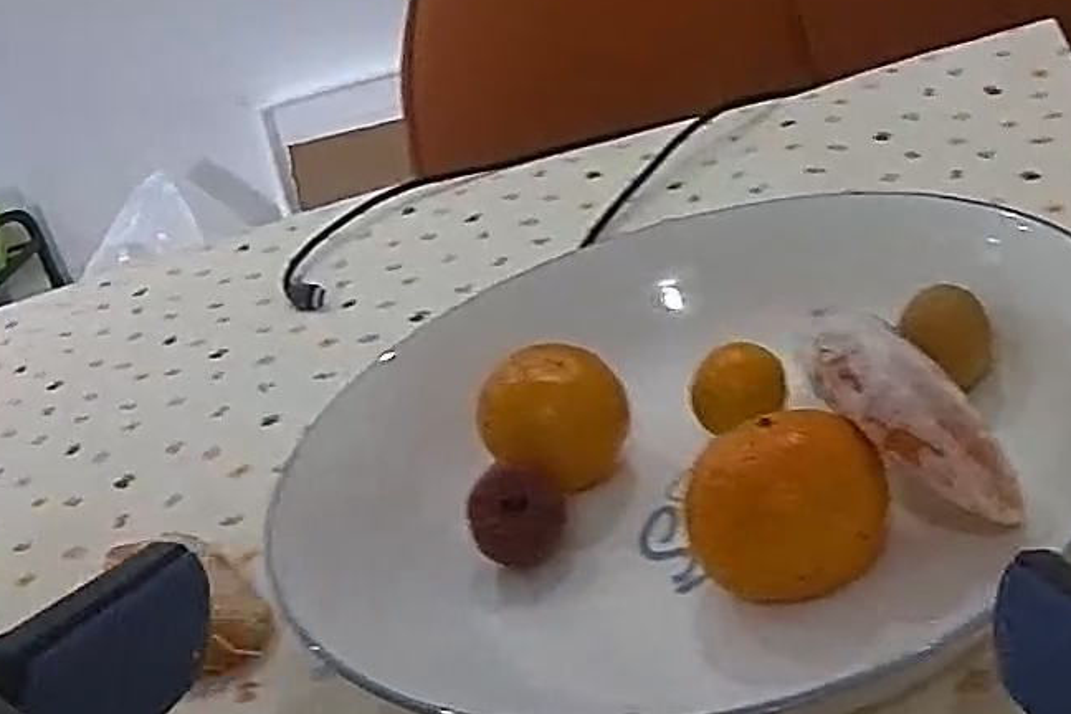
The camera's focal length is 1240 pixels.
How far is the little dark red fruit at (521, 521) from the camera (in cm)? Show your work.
Real span ≈ 2.4 cm
Opposite edges: (466, 507), (564, 532)
Apparent span = √((564 − 466)² + (532 − 507)²) = 101 px
Distance from the camera = focal length × real span / apparent span = 1240 × 2.4 / 101 = 29.5 cm
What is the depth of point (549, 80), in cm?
66.7
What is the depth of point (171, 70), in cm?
183.9
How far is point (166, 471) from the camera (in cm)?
39.7
